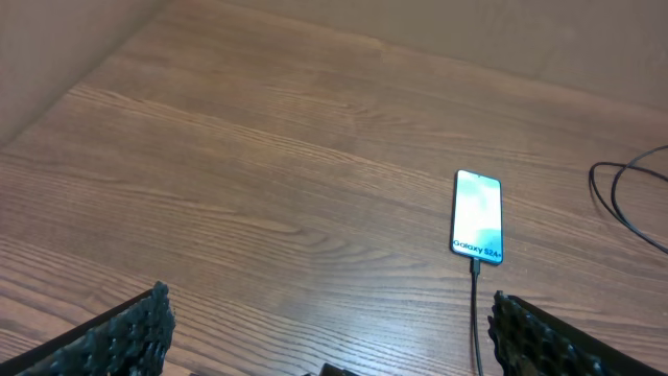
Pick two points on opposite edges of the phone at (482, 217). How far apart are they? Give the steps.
Real span: about 7.8 cm
Edge pixels: (453, 217), (501, 217)
Span in pixels = 501 - 453 = 48 px
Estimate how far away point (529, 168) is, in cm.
60.6
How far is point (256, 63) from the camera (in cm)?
68.5
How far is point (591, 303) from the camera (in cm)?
47.1
